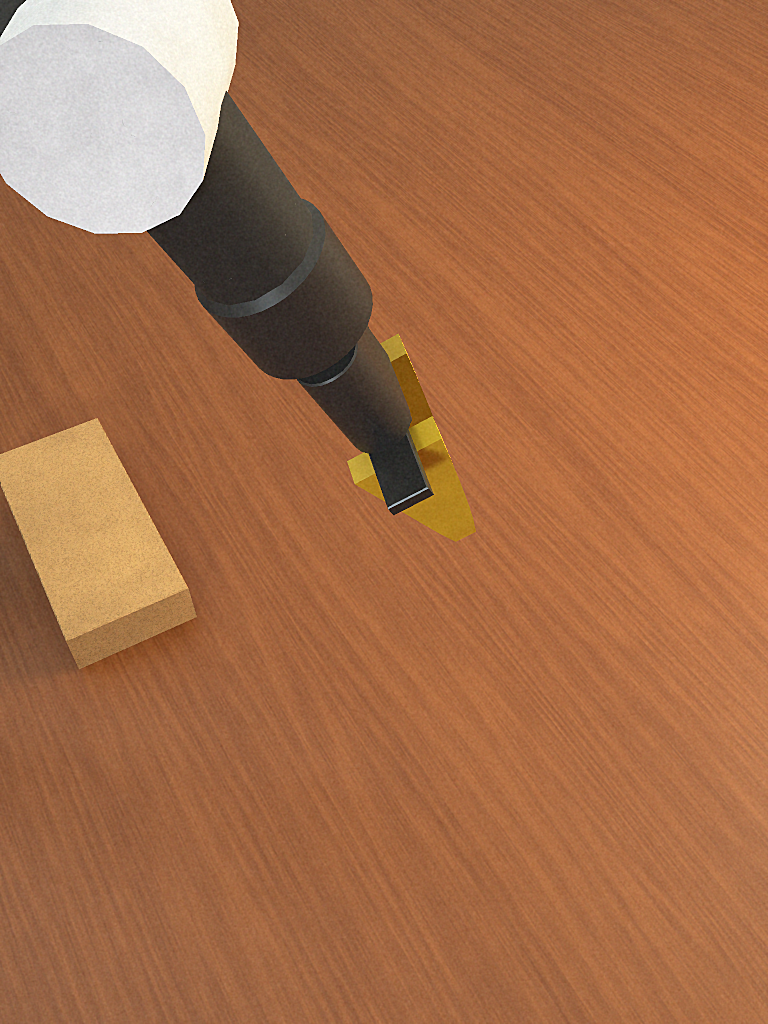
dist pixel (249, 177) to the box near (93, 543)?
about 51.1 cm

What's the camera's distance to the box near (93, 543)?
about 75.8 cm

What distance is pixel (50, 562) from the camera at?
about 74.8 cm

